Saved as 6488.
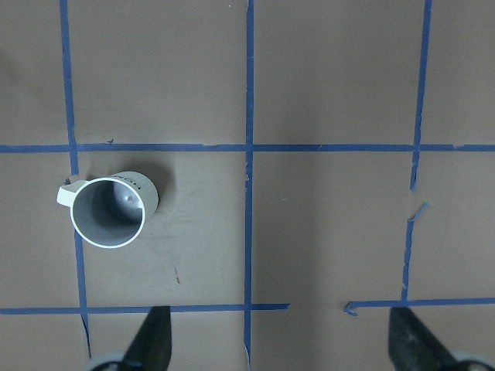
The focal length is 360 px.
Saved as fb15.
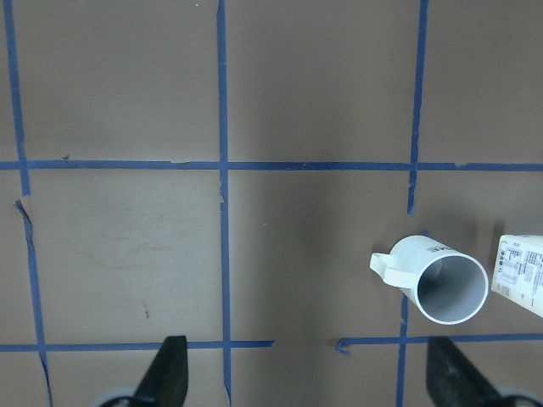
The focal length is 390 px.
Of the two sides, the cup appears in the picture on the right.
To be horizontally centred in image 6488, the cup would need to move right.
